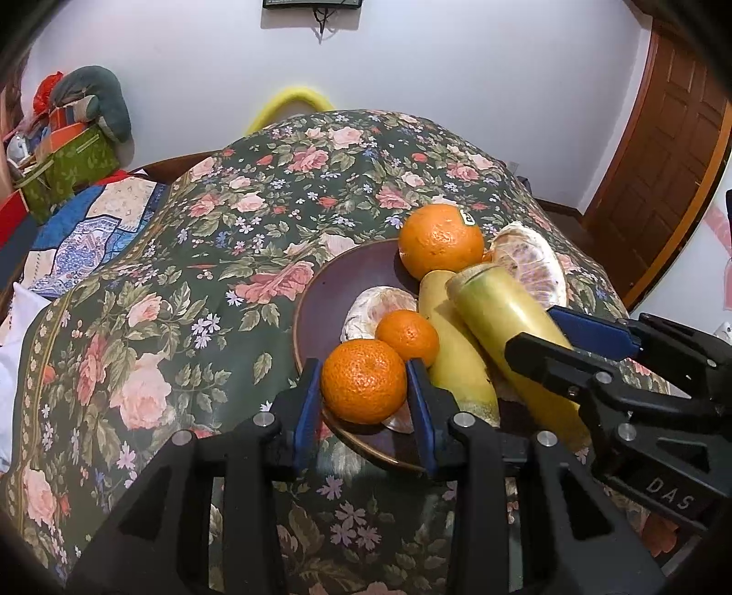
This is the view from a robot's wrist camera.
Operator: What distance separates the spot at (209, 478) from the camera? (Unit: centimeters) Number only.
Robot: 5.8
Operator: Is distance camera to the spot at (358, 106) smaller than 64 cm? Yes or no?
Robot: No.
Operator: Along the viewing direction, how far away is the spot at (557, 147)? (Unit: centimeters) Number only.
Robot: 133.7
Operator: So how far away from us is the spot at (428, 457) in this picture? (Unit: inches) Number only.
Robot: 2.7
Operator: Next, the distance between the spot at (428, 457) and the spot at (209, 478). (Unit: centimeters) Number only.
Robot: 6.3
